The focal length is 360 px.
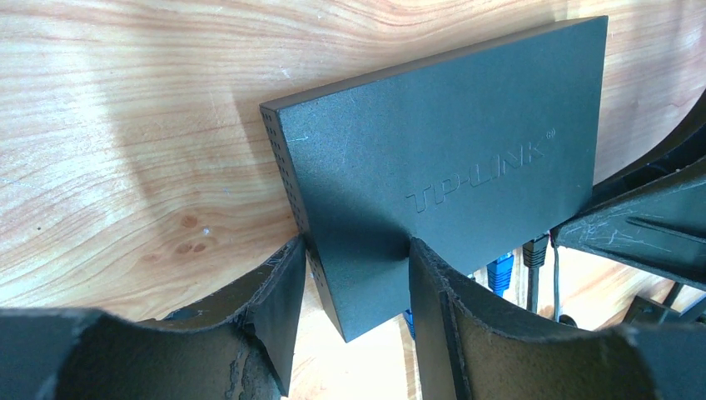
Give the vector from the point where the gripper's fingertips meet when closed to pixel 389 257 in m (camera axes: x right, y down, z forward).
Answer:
(0.013, 0.004, -0.004)

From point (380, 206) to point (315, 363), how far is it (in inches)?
3.76

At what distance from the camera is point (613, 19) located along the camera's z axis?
0.662 feet

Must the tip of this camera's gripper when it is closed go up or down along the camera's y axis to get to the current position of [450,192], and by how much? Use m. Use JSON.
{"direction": "up", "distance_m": 0.022}

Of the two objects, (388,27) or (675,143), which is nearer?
(388,27)

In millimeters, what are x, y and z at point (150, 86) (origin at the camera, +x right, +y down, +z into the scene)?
(-66, -37, 113)

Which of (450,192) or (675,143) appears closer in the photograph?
(450,192)

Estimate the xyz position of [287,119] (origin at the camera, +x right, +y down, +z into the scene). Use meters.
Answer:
(-0.022, -0.026, 0.111)

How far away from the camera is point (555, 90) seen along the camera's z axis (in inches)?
6.36

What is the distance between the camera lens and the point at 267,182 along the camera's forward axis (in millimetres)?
140

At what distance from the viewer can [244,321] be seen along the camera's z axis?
0.232 ft

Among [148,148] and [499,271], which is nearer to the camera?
[148,148]

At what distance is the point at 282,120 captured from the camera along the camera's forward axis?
0.362ft

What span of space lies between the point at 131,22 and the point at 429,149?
0.106 meters

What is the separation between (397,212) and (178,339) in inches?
4.12

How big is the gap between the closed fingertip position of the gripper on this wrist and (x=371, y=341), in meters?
0.072

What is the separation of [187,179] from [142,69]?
37 mm

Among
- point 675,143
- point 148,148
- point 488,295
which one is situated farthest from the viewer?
point 675,143

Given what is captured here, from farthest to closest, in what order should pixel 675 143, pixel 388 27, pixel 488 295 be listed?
1. pixel 675 143
2. pixel 388 27
3. pixel 488 295

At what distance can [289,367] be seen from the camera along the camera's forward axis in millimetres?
112

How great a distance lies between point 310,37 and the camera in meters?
0.131

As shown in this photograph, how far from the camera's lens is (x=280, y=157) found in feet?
0.426

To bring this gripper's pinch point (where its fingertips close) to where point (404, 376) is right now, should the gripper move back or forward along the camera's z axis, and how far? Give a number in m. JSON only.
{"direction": "forward", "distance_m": 0.065}

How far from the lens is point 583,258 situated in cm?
26.6

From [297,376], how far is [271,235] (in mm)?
78

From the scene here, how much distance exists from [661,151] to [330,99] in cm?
20.1

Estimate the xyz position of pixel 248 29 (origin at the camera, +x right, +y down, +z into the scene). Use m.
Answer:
(-0.037, -0.059, 0.121)
